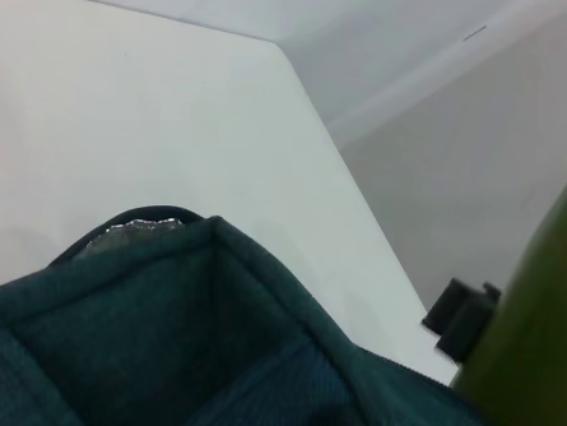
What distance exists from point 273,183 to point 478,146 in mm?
938

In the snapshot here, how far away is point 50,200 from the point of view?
1.402 ft

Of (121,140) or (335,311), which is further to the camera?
(335,311)

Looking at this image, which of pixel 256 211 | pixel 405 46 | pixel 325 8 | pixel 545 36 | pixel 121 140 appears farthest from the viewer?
pixel 545 36

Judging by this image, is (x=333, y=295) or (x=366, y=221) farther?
(x=366, y=221)

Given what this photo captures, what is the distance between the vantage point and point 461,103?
4.952 ft

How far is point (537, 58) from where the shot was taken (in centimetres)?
144.3

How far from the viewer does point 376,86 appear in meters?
1.265

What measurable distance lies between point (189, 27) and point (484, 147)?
96.0 cm

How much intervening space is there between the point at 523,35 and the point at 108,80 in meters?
1.059

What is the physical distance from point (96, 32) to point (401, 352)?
0.409 m

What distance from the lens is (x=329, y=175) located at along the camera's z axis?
81.8cm

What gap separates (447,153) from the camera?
1.556 m

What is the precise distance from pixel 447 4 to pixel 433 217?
66.7 centimetres

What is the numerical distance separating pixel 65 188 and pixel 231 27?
14.28 inches

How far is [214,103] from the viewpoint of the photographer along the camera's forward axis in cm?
66.7

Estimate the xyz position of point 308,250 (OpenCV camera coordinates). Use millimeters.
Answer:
(22, 33, 683)

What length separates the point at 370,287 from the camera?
0.760 metres

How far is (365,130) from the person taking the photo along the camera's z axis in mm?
1557

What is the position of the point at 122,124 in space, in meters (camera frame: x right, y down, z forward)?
(-0.109, -0.060, 0.529)

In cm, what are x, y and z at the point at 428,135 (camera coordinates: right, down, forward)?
(28.7, -15.2, 155.1)

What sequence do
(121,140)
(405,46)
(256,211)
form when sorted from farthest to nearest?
(405,46)
(256,211)
(121,140)
